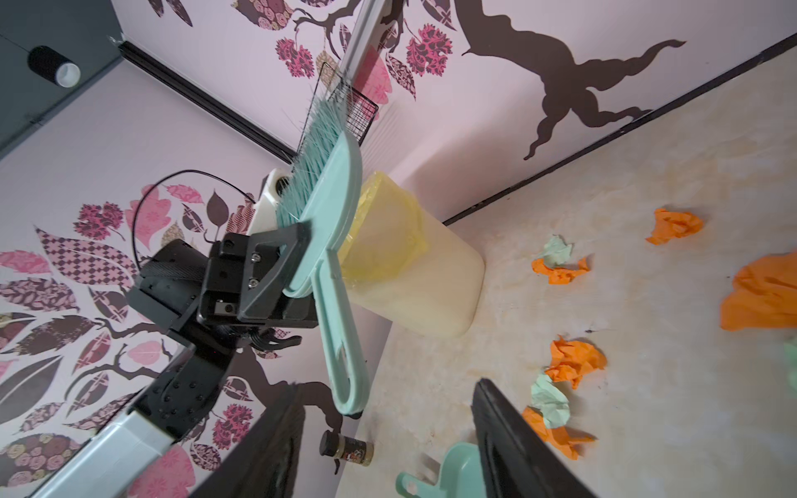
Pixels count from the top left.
<question>With x increasing to the right across the image, is the x-coordinate of the teal brush at (322, 191) greater than that of the teal dustpan at (460, 483)?</question>
<answer>no</answer>
<question>If detections are sorted by top-left-origin y in descending order, which comes first, the teal dustpan at (460, 483) or the teal brush at (322, 191)?</question>
<answer>the teal dustpan</answer>
<question>Would a robot be mistaken if it reported that the teal brush at (322, 191) appears right of the teal dustpan at (460, 483) in the camera image?</question>
<answer>yes</answer>
<question>If each object's y is its pixel distance from the top edge of the image, which is nearer zero, the teal brush at (322, 191) or the teal dustpan at (460, 483)?</question>
<answer>the teal brush</answer>
